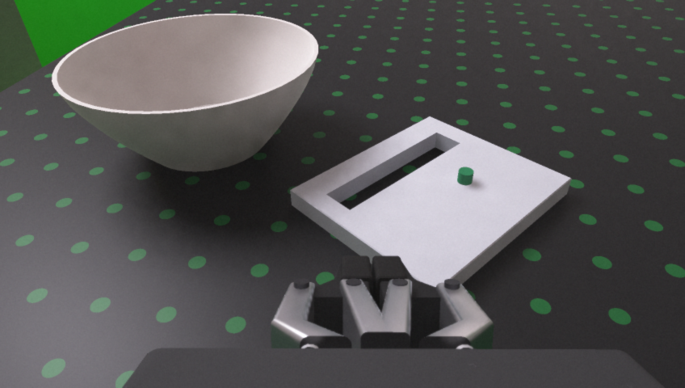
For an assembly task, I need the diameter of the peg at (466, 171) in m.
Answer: 0.008
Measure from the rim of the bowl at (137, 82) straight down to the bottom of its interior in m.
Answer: 0.052
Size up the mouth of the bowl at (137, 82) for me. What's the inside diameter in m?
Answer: 0.142
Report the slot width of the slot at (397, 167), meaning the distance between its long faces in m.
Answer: 0.018
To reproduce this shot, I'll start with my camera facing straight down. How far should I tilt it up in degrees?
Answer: 53
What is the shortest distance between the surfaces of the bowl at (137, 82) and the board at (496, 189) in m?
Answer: 0.037
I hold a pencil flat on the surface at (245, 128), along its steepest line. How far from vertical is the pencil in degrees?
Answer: 31
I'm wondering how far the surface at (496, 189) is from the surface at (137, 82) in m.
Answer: 0.237
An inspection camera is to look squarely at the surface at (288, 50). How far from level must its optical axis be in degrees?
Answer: 28
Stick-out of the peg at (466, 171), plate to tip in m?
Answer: 0.006
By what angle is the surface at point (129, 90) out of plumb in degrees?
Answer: 35
